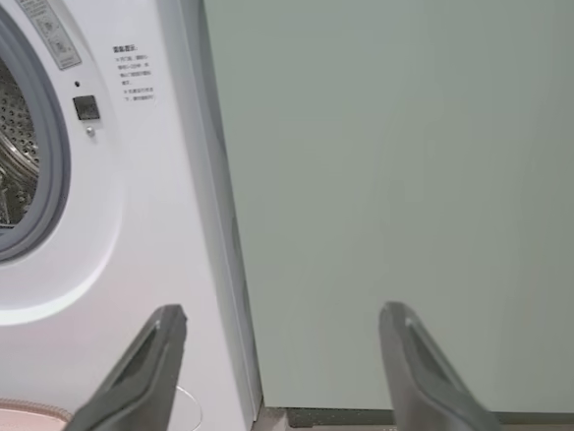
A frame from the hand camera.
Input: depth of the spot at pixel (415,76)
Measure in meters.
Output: 0.438 m
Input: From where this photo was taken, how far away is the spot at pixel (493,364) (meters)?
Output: 0.556 m
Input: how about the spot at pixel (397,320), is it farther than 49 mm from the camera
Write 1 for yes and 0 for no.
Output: 1
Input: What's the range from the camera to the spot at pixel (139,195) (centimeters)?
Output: 49.8 cm
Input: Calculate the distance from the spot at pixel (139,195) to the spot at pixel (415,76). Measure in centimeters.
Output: 28.9 cm
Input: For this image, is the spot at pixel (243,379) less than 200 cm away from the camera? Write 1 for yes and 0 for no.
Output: 1
